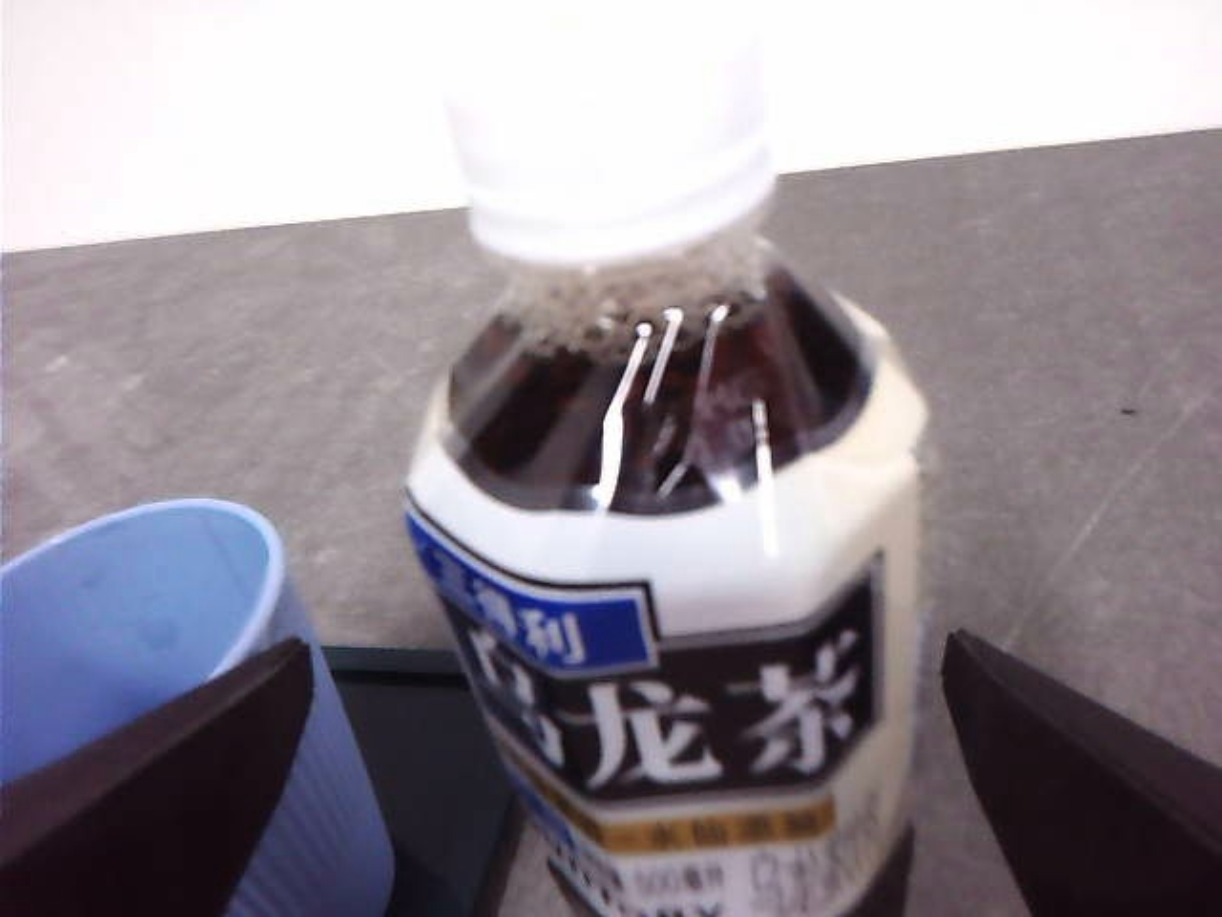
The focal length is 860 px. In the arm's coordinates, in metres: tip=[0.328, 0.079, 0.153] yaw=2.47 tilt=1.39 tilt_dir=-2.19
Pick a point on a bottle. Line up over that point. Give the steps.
Bottle: at (669, 575)
Going straight down, the gripper lands at: (633, 662)
Offset right in the image ≈ 0.013 m
Offset up in the image ≈ -0.027 m, after correcting for the viewing angle (in raw pixels, the point is above the landing spot)
Image right, in the arm's axes = (cos(yaw), sin(yaw)) = (cos(2.47), sin(2.47)) = (-0.783, 0.622)
Image up, in the arm's axes = (-sin(yaw), cos(yaw)) = (-0.622, -0.783)
Move = offset right × image right + offset up × image up = 0.013 × (-0.783, 0.622) + (-0.027) × (-0.622, -0.783) = (0.007, 0.029) m
New position = tip + move = (0.328, 0.079) + (0.007, 0.029) = (0.335, 0.108) m
Length of the move = √(0.007² + 0.029²) = 0.030 m
Lined up already (within 0.02 m)? 0.030 ≥ 0.02, so no
